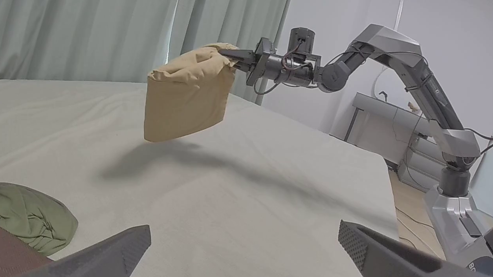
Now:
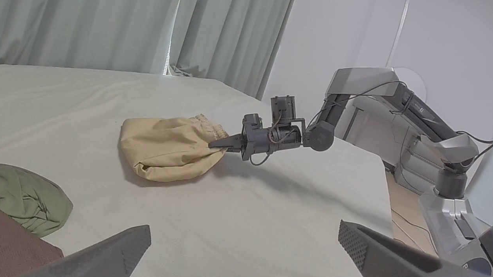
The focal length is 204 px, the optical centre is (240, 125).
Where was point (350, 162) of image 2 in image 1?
[353, 163]
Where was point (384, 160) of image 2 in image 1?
[387, 159]
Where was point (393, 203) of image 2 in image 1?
[398, 202]
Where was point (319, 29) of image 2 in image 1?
[316, 31]
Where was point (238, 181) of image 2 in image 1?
[241, 190]
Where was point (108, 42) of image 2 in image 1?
[106, 53]
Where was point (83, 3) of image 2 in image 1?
[80, 16]
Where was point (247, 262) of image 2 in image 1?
[254, 271]
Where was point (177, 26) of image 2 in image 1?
[174, 35]
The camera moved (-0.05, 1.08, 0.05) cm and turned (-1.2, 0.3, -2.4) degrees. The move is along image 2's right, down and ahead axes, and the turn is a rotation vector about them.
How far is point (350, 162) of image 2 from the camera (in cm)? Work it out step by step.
Same point in image 1: (353, 163)
Lens distortion: too large to triangulate
Depth by eye ≈ 83.2 cm
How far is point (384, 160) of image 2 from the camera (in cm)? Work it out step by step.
Same point in image 1: (387, 159)
Lens distortion: too large to triangulate
Depth by eye ≈ 234.3 cm
